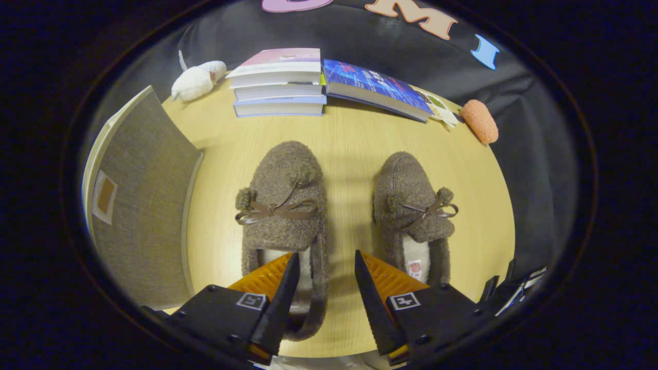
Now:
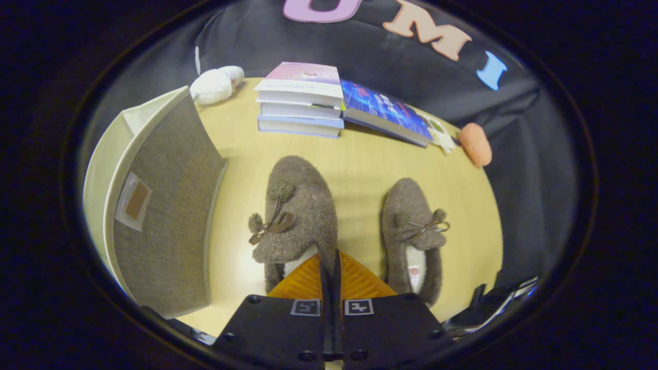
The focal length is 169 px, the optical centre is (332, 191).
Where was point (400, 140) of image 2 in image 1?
[394, 115]
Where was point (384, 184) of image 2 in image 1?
[376, 161]
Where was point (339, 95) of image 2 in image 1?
[316, 70]
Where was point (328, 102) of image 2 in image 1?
[306, 78]
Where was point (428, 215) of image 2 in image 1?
[430, 195]
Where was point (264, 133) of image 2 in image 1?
[243, 119]
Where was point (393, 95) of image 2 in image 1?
[385, 73]
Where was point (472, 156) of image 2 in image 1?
[478, 132]
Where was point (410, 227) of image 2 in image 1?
[407, 211]
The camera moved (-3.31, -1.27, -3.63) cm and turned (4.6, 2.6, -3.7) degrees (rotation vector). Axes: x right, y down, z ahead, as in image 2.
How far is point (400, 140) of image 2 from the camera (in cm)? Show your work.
Match in image 1: (394, 115)
Lens distortion: too large to triangulate
Estimated depth ~ 38.0 cm
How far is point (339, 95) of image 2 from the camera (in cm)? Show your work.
Match in image 1: (316, 70)
Lens distortion: too large to triangulate
Estimated depth ~ 25.1 cm
